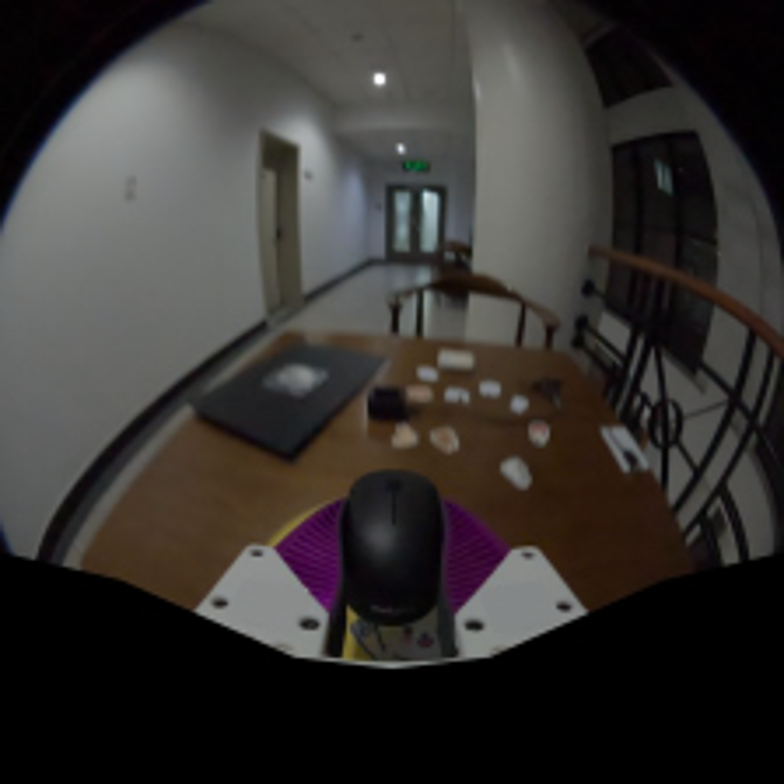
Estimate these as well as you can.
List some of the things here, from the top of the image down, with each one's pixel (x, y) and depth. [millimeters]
wooden chair: [456, 285]; 1285 mm
small white object: [446, 358]; 570 mm
small white object: [425, 372]; 556 mm
small white object: [491, 390]; 503 mm
small beige object: [418, 393]; 488 mm
black laptop: [281, 404]; 431 mm
small white object: [519, 404]; 467 mm
small black box: [383, 404]; 412 mm
small white object: [540, 432]; 403 mm
small beige object: [404, 435]; 397 mm
small white object: [617, 439]; 379 mm
small beige object: [442, 439]; 392 mm
small white object: [516, 470]; 339 mm
purple round mat: [309, 551]; 98 mm
small white object: [257, 596]; 68 mm
small white object: [523, 600]; 68 mm

